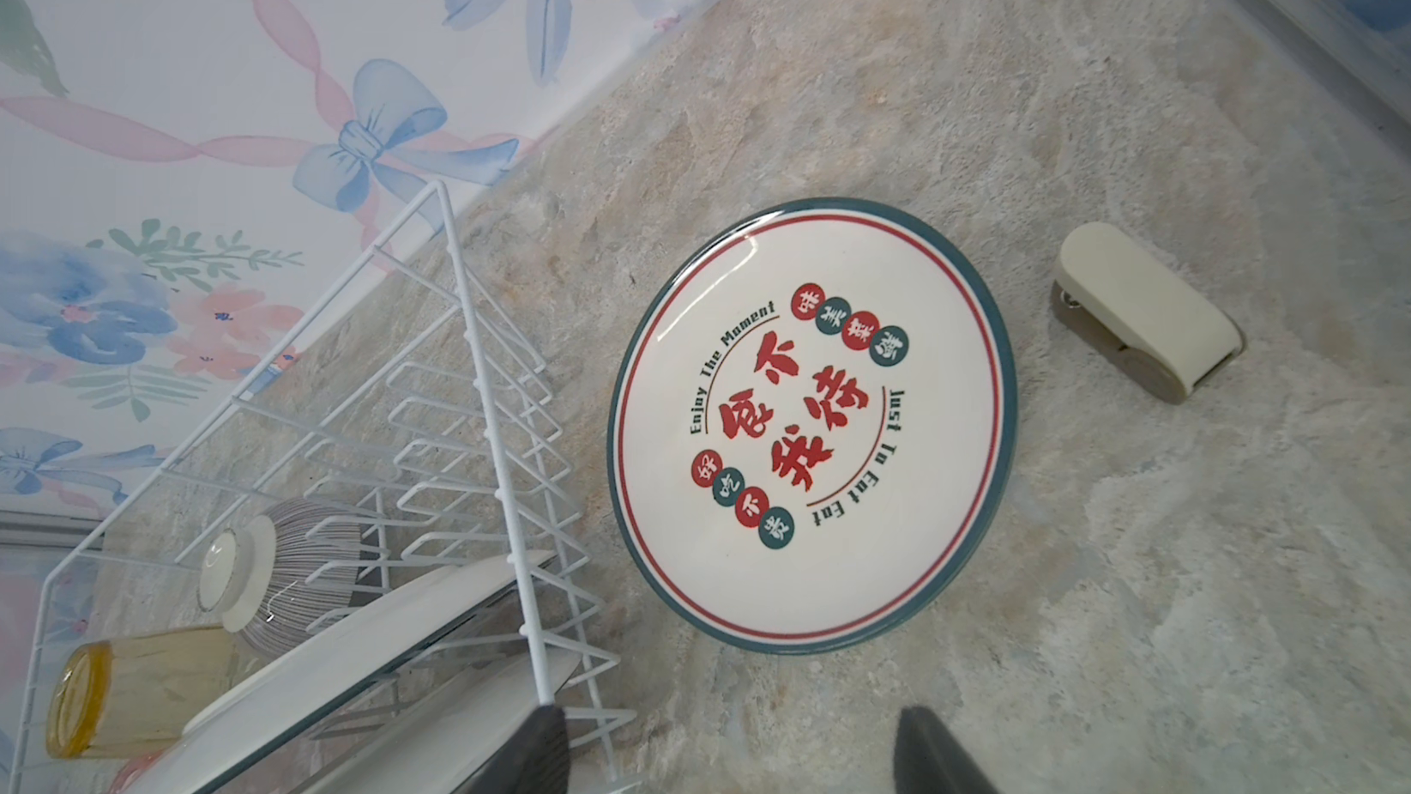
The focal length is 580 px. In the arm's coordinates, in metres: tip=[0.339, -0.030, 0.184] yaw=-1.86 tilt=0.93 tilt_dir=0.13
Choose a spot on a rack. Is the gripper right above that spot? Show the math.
Rack: pixel (439, 439)
Spot straight below the gripper: (924, 672)
Offset right in the picture ≈ -0.320 m
Offset up in the picture ≈ 0.142 m
Picture right, in the arm's axes = (cos(yaw), sin(yaw)) = (cos(-1.86), sin(-1.86)) = (-0.285, -0.958)
Picture up, in the arm's axes = (-sin(yaw), cos(yaw)) = (0.958, -0.285)
Move = offset right · picture right + offset up · picture up = -0.320 · (-0.285, -0.958) + 0.142 · (0.958, -0.285) = (0.227, 0.266) m
New position = tip + move = (0.339, -0.030) + (0.227, 0.266) = (0.566, 0.236) m
Length of the move = √(0.227² + 0.266²) = 0.350 m
Lined up (within 0.02 m)? 0.350 ≥ 0.02, so no
